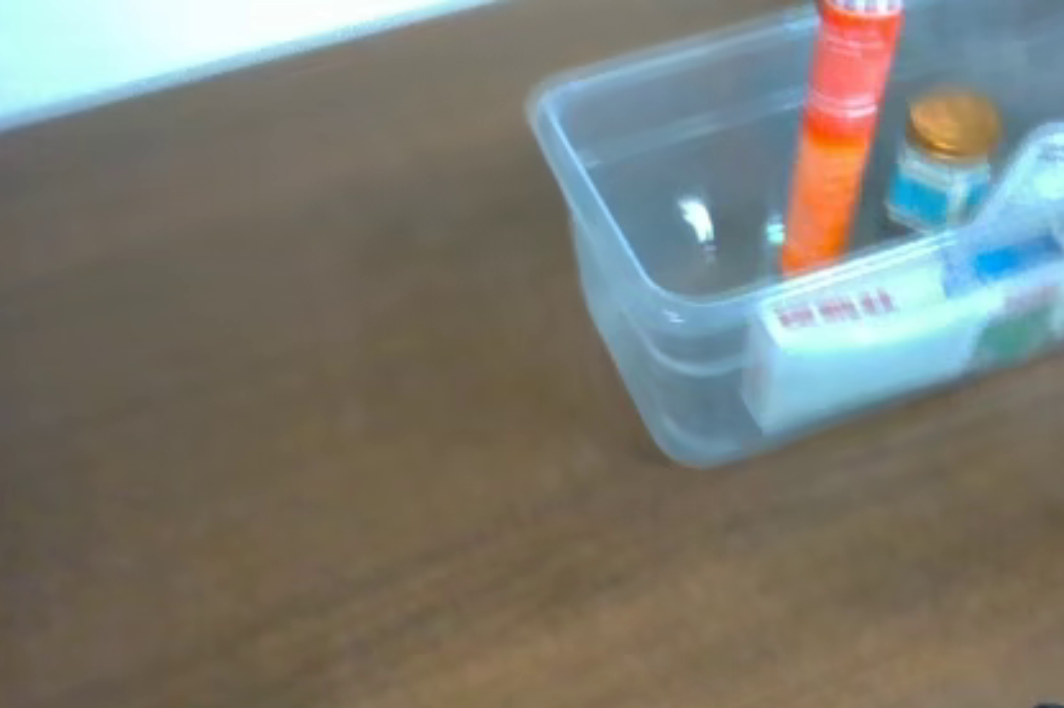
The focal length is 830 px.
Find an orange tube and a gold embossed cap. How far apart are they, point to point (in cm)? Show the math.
Orange tube: pixel (819, 228), depth ~ 35.1 cm
Gold embossed cap: pixel (952, 113), depth ~ 36.5 cm
Difference in the image plane ~ 8.4 cm
Depth difference = 36.5 - 35.1 = 1.4 cm
Distance = sqrt(difference in the image plane**2 + depth difference**2) = sqrt(8.4**2 + 1.4**2) = 8.5 cm
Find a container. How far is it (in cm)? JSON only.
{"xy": [666, 126], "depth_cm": 33.3}
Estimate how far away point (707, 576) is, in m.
0.306
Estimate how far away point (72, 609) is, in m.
0.311
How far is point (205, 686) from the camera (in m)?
0.292
